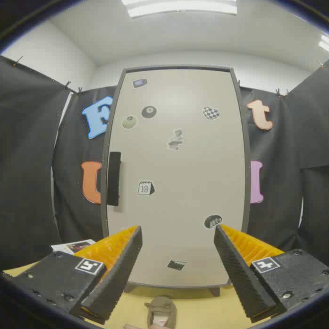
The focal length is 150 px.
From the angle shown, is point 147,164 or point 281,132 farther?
point 281,132

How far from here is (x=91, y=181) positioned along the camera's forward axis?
3.405 feet

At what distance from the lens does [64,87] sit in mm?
1060

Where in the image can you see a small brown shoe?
(161,312)

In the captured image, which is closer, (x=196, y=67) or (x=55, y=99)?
(x=196, y=67)

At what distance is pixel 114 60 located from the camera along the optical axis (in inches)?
74.71

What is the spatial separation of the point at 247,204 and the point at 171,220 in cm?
22.7

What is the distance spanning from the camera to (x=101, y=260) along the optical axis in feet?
0.247

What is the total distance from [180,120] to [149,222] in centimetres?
35.4

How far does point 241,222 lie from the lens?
367mm

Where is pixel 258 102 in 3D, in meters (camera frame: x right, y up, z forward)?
(0.782, 0.607, 0.993)

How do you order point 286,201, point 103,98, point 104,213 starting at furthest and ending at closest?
point 103,98, point 286,201, point 104,213

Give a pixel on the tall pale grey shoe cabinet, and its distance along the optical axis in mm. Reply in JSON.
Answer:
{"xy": [176, 180], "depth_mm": 414}

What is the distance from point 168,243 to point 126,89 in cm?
61.9

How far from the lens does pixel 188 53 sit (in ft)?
5.374

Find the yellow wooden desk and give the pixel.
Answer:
(207, 312)

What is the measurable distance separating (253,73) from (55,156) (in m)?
2.492

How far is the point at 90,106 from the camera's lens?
1191mm

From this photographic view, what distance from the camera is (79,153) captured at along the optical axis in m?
1.098

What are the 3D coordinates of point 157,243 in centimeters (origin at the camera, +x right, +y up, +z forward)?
(-2.3, -26.2, 38.6)

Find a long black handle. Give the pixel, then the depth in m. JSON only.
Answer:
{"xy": [114, 178], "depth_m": 0.425}
